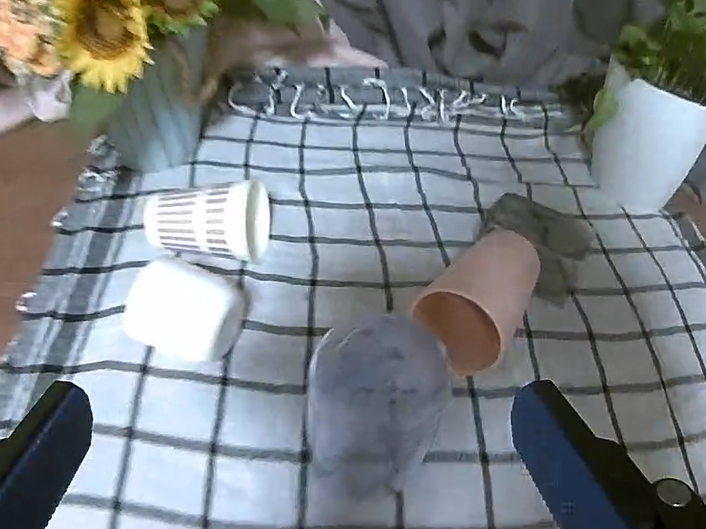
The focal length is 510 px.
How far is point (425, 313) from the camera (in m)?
0.36
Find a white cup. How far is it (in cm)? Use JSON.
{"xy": [225, 220], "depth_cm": 39.6}
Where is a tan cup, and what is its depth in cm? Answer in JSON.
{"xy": [490, 273], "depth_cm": 33.9}
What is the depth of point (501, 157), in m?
0.56
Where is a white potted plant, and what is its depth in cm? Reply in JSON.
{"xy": [671, 81], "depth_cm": 41.8}
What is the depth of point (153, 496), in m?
0.29
